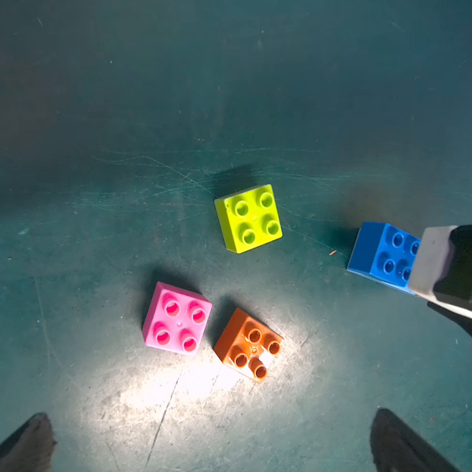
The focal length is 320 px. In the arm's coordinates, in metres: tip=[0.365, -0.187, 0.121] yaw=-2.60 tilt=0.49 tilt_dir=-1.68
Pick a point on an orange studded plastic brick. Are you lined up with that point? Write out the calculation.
Orange studded plastic brick: at (249, 343)
Going straight down, the gripper lands at: (166, 305)
Error right in the image: about 0.052 m
Error up in the image: about -0.029 m
Image right, in the arm's axes = (cos(yaw), sin(yaw)) = (cos(-2.60), sin(-2.60)) = (-0.857, -0.516)
Image up, in the arm's axes = (-sin(yaw), cos(yaw)) = (0.516, -0.857)
Move = error right * image right + error up * image up = 0.052 * (-0.857, -0.516) + (-0.029) * (0.516, -0.857) = (-0.060, -0.002) m
Goal = tip + move = (0.365, -0.187) + (-0.060, -0.002) = (0.305, -0.189) m
Distance to move = sqrt((-0.060)^2 + (-0.002)^2) = 0.060 m
Lined up (within 0.02 m)? 0.060 >= 0.02, so no
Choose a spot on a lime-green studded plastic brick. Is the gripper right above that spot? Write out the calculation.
Lime-green studded plastic brick: at (249, 218)
Going straight down, the gripper lands at: (166, 305)
Error right in the image: about 0.049 m
Error up in the image: about 0.044 m
Image right, in the arm's axes = (cos(yaw), sin(yaw)) = (cos(-2.60), sin(-2.60)) = (-0.857, -0.516)
Image up, in the arm's axes = (-sin(yaw), cos(yaw)) = (0.516, -0.857)
Move = error right * image right + error up * image up = 0.049 * (-0.857, -0.516) + 0.044 * (0.516, -0.857) = (-0.019, -0.063) m
Goal = tip + move = (0.365, -0.187) + (-0.019, -0.063) = (0.346, -0.250) m
Distance to move = sqrt((-0.019)^2 + (-0.063)^2) = 0.066 m
Lined up (within 0.02 m)? 0.066 >= 0.02, so no
